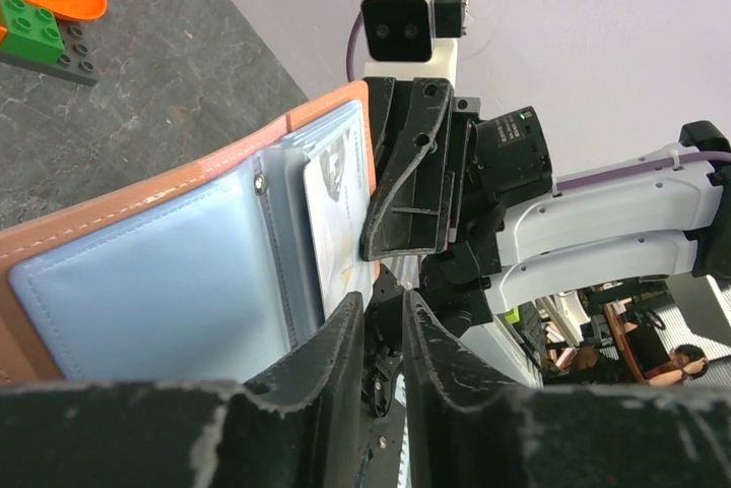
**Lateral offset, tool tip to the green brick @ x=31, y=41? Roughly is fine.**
9 in to the left.

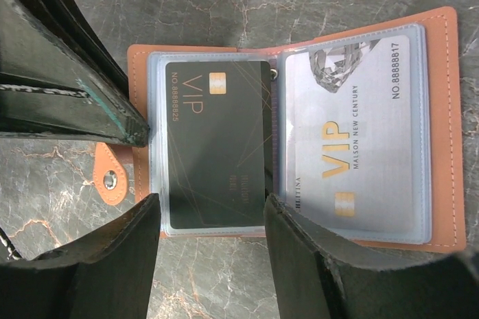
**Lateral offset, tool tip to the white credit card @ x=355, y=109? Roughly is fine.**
3 in to the right.

